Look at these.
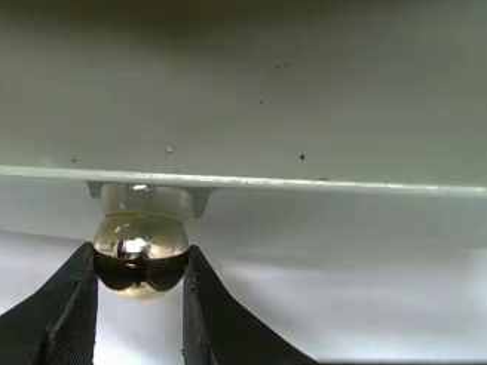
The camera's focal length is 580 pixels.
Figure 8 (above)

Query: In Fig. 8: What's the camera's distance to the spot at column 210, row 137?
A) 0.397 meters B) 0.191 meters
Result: B
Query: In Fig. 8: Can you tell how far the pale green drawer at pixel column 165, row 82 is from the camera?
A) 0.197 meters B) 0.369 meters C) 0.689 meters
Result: A
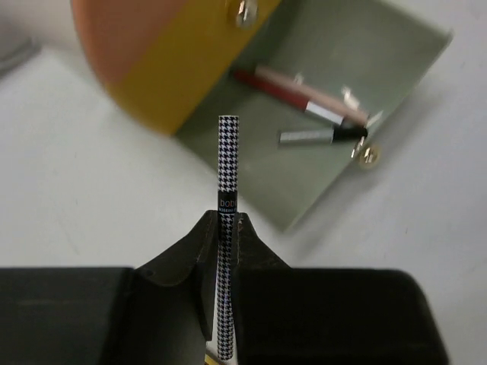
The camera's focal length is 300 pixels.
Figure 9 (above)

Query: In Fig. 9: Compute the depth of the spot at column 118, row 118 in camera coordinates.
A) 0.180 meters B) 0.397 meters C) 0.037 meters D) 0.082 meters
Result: B
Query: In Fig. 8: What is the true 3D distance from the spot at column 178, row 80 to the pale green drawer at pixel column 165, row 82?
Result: 0.005 meters.
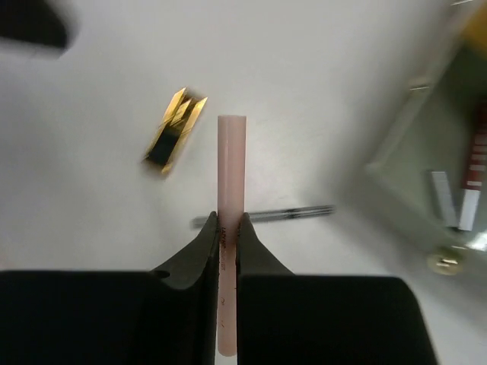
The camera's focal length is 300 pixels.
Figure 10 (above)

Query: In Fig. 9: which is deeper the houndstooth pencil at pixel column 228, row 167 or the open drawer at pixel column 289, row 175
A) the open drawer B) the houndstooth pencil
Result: A
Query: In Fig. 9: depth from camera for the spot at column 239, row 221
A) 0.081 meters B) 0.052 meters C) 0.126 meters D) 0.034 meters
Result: C
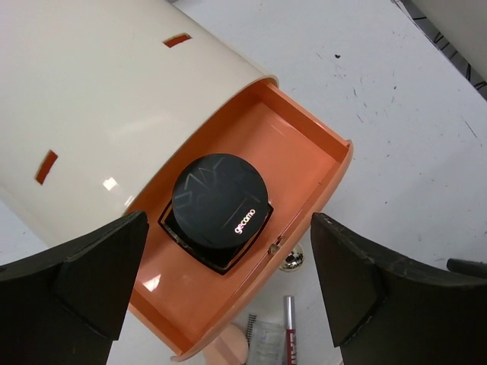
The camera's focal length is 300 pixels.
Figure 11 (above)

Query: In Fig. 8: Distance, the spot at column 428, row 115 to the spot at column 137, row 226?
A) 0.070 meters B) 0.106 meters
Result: B
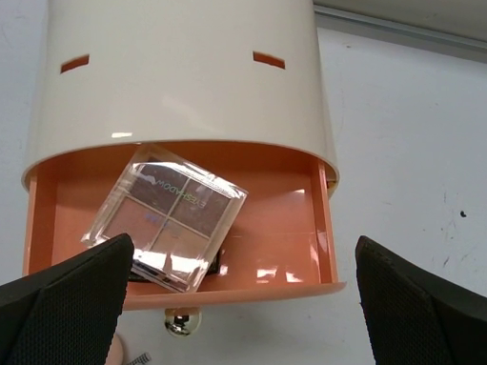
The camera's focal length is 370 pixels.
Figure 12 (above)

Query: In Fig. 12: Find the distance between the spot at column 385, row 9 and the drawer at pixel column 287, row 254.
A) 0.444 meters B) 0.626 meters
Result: A
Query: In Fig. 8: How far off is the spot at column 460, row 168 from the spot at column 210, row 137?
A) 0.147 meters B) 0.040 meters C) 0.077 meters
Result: C
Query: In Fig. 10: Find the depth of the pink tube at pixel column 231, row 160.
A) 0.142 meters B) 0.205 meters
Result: A
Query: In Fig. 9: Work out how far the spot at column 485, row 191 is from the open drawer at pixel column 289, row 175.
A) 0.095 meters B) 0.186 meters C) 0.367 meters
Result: B
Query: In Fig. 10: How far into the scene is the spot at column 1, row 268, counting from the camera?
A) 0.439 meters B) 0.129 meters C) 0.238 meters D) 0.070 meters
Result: C
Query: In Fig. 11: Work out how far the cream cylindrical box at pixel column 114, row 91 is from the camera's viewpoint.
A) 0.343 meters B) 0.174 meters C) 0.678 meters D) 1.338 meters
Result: B
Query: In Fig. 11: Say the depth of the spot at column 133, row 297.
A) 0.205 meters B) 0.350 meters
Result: A
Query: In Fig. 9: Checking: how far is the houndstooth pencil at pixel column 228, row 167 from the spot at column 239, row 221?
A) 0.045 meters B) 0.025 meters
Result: B
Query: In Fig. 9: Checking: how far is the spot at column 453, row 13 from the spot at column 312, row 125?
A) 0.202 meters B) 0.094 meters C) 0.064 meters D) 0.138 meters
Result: A
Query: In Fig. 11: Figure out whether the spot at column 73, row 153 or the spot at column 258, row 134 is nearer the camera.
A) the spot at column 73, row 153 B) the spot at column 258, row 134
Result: A
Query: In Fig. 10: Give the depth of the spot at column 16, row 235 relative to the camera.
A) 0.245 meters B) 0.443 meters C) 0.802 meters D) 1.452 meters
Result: A
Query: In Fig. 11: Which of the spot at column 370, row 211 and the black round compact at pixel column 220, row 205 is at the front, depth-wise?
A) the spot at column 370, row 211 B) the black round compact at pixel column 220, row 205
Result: B
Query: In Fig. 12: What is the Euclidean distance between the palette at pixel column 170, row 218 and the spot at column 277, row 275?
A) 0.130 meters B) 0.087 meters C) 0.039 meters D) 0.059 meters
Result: B
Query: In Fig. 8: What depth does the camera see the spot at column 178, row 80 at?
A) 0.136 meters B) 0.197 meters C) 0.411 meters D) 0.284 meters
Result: B
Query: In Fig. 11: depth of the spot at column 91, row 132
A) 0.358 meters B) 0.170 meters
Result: B
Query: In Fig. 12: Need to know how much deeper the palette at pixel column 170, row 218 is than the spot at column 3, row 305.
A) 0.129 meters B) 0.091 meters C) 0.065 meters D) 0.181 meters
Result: A
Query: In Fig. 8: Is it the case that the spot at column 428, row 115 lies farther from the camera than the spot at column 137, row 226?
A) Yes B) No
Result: A
